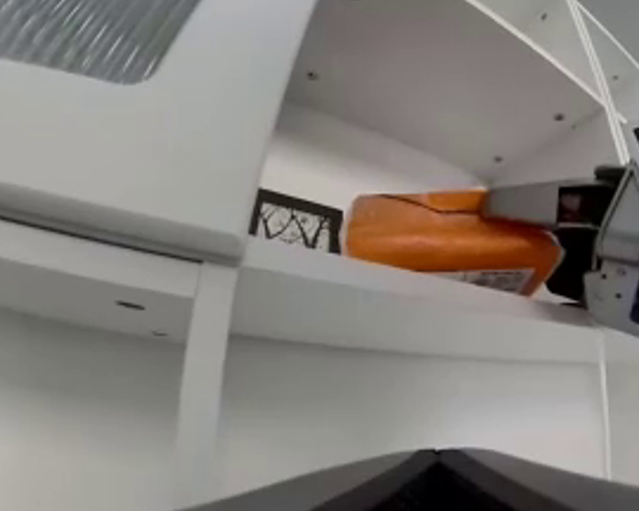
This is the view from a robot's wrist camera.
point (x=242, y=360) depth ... 35.2 centimetres
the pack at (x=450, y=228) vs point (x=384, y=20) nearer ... the pack at (x=450, y=228)
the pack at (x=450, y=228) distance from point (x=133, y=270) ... 21.2 centimetres
